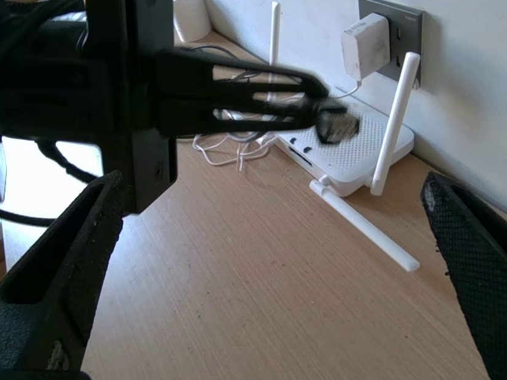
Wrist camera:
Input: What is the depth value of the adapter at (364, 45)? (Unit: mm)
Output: 429 mm
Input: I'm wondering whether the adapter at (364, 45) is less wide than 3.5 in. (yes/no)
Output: yes
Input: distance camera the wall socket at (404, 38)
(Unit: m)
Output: 0.415 m
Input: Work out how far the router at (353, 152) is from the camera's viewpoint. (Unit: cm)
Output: 49.6 cm
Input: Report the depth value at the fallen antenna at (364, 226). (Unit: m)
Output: 0.436 m
